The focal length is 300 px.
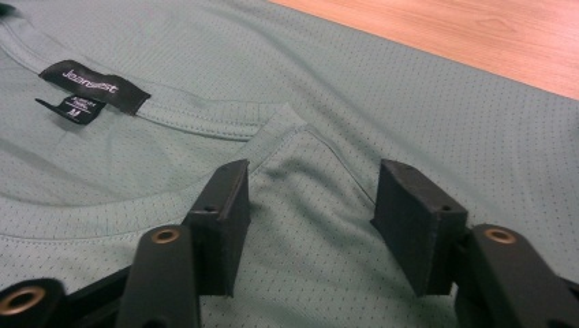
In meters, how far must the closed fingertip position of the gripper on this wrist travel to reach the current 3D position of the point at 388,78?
0.066

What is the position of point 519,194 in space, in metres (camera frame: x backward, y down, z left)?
(-0.095, 0.010, -0.074)

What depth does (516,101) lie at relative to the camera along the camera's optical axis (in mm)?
126

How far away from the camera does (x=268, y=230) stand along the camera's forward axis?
3.51 inches

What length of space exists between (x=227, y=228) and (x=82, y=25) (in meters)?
0.173

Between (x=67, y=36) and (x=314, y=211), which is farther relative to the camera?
(x=67, y=36)

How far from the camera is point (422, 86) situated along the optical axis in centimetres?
13.4

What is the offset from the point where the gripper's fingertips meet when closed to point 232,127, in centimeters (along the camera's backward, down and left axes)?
(-0.1, -2.0, 3.0)

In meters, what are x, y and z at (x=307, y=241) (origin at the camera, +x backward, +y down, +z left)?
(-0.087, 0.023, -0.006)

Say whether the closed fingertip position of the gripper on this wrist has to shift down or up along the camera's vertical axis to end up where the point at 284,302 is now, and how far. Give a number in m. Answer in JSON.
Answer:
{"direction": "down", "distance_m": 0.030}

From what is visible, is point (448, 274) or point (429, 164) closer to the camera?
point (448, 274)

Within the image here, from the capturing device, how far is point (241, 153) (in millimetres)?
105

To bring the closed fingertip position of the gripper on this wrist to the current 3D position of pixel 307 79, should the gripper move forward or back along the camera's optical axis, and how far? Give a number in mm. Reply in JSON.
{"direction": "forward", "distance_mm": 23}

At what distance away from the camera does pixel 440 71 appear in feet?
0.468

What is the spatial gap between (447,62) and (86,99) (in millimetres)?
177

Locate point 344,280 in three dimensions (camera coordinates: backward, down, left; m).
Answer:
(-0.082, 0.032, -0.015)

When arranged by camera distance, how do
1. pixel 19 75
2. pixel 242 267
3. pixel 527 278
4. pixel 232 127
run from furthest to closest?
pixel 19 75 → pixel 232 127 → pixel 242 267 → pixel 527 278

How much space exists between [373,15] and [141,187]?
0.158m

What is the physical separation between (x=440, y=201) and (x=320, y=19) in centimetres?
13.7

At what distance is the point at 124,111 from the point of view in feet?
0.393

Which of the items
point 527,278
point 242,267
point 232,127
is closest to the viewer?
point 527,278

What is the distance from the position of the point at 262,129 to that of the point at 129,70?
0.292 ft

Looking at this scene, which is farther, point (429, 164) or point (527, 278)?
point (429, 164)

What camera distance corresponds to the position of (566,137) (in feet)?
0.360

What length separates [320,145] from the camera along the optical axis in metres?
0.101

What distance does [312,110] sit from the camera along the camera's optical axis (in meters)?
0.121

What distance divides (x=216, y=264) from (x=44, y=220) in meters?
0.064
